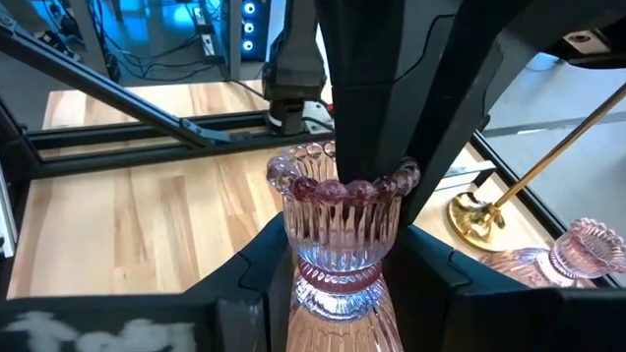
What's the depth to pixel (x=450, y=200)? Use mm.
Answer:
326 mm.
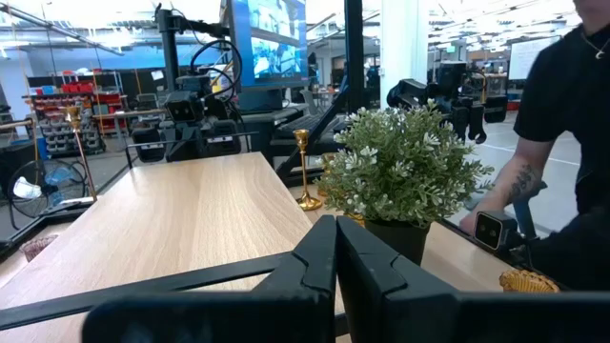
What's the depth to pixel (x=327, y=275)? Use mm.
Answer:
65 mm.
